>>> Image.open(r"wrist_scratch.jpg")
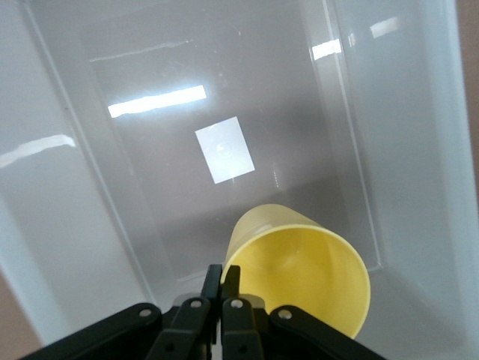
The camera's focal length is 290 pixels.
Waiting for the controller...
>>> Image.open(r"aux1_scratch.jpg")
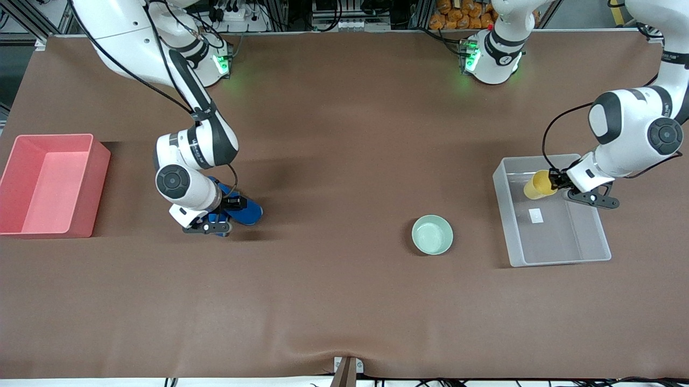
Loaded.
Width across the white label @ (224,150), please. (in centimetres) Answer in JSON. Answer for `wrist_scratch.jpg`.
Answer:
{"estimate_cm": 3.5}
